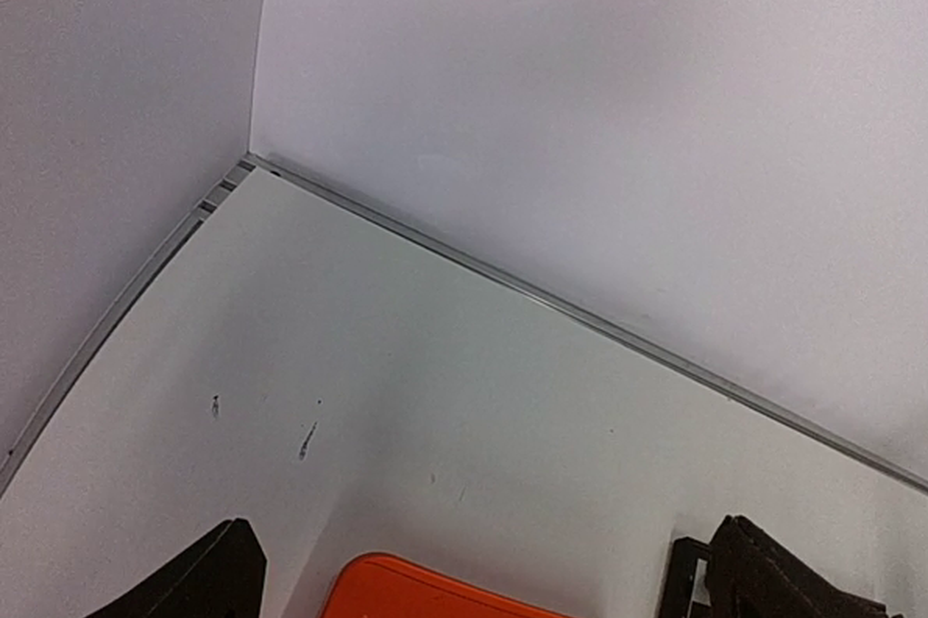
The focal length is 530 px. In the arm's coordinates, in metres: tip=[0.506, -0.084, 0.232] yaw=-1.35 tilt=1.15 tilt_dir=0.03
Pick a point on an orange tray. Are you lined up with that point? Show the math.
Orange tray: pixel (393, 615)
Going straight down, the gripper lands at: (333, 608)
Error right in the picture: about 0.035 m
Error up in the picture: about -0.001 m
Picture right, in the arm's axes = (cos(yaw), sin(yaw)) = (cos(-1.35), sin(-1.35)) = (0.219, -0.976)
Picture up, in the arm's axes = (-sin(yaw), cos(yaw)) = (0.976, 0.219)
Move = error right * picture right + error up * picture up = 0.035 * (0.219, -0.976) + (-0.001) * (0.976, 0.219) = (0.007, -0.034) m
Goal = tip + move = (0.506, -0.084) + (0.007, -0.034) = (0.513, -0.118) m
Length of the move = sqrt(0.007^2 + (-0.034)^2) = 0.035 m
Lined up (within 0.02 m)? 0.035 >= 0.02, so no
